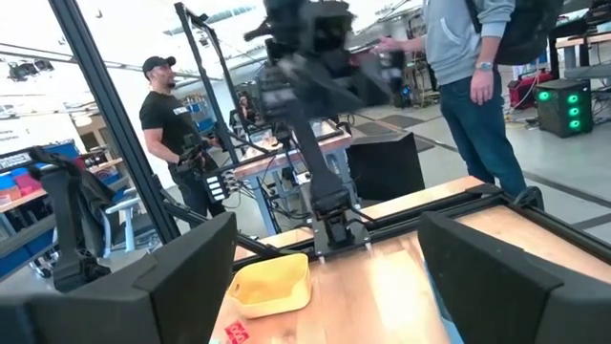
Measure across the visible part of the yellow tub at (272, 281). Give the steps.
Actual size ≈ 11.3 cm
Edges: (263, 260), (275, 314)
Size in pixels = √((275 - 263)² + (314 - 260)²) = 55 px
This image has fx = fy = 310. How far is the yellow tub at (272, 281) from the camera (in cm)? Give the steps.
Distance from the camera = focal length × actual size / size in pixels = 310 × 11.3 / 55 = 63.7 cm
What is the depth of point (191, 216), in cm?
66.4
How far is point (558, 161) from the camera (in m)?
2.542
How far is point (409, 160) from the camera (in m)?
2.543
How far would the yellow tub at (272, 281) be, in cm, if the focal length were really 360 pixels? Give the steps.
Distance from the camera = focal length × actual size / size in pixels = 360 × 11.3 / 55 = 74.0 cm
